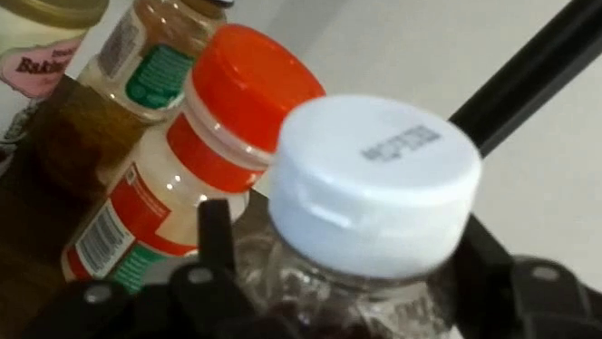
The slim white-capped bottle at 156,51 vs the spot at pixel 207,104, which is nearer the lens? spot at pixel 207,104
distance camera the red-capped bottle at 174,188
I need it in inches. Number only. 9.7
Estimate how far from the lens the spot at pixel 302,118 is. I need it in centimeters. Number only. 13.9
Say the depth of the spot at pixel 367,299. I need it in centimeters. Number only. 13.7
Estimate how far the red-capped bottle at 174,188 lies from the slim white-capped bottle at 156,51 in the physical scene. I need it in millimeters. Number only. 70
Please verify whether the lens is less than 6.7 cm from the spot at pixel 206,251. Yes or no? No.
